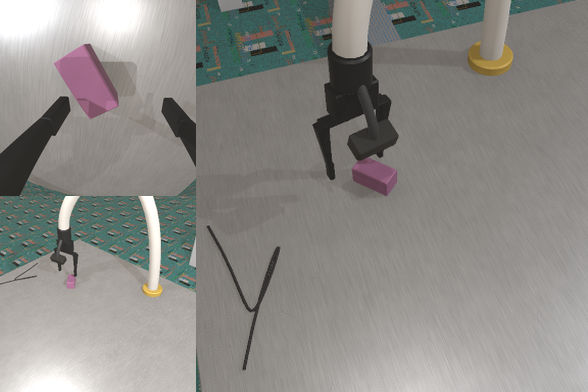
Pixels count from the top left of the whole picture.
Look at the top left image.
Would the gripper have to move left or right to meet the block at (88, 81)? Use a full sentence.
In this image, the block at (88, 81) sits on the gripper's left.
